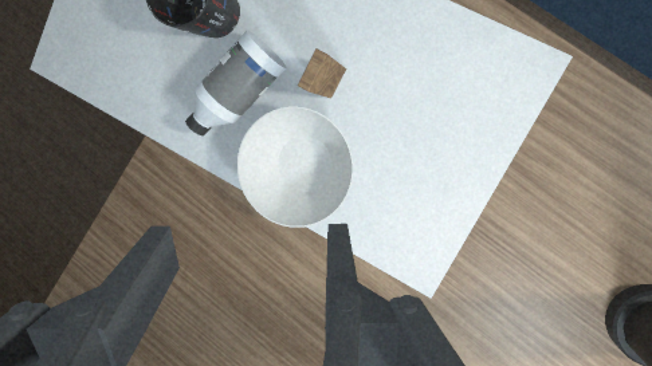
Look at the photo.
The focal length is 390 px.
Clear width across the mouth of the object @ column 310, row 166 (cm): 14.3
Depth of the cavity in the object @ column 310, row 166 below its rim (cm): 4.6
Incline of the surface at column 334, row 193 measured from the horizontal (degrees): 53
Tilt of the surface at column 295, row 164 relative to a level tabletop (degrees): 0
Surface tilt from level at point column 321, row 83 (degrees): 90
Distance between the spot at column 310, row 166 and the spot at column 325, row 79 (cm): 12.9
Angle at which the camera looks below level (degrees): 74
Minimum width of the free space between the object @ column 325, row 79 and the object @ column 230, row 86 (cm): 4.9
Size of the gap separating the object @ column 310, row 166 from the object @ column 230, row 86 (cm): 2.8
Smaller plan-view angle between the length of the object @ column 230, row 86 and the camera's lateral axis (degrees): 44
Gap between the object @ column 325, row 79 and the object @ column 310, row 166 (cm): 1.9
